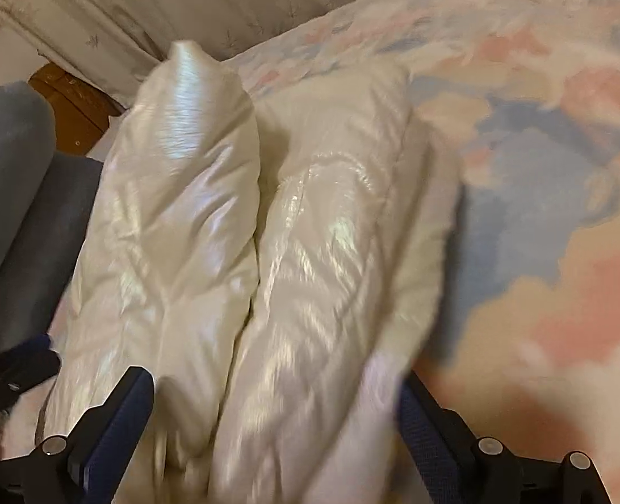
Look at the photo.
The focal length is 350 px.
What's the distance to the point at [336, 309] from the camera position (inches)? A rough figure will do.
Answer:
4 in.
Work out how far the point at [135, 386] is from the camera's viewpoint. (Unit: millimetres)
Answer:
83 mm.
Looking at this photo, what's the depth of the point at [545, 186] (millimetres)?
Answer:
141 mm.
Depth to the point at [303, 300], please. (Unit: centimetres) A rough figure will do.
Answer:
10 cm.
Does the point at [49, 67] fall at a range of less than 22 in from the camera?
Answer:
No.
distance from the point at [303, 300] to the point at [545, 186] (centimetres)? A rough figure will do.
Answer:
13 cm.
